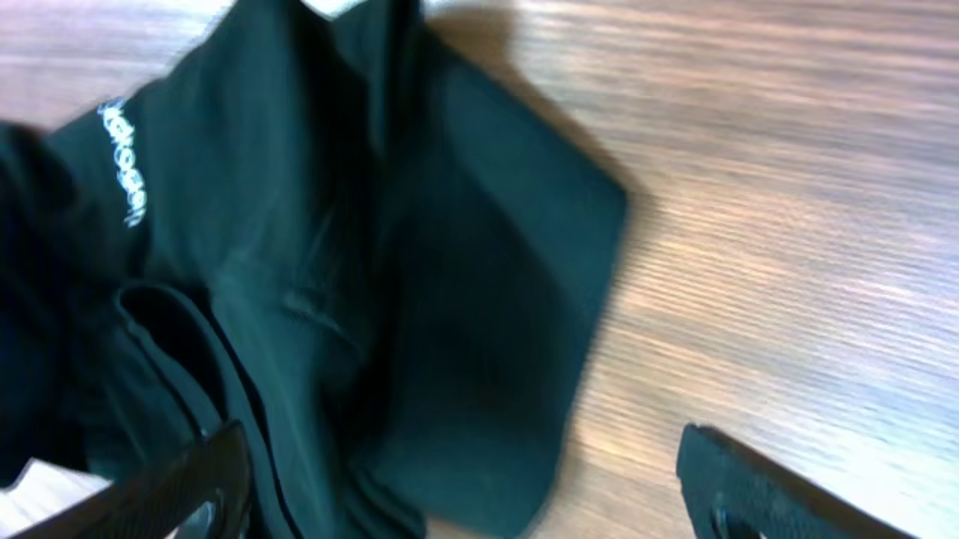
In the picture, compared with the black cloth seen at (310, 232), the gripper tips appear lower.
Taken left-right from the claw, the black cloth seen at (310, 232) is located 5 centimeters left.
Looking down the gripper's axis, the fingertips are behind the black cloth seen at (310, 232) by 7 centimeters.
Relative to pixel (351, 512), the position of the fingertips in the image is higher.
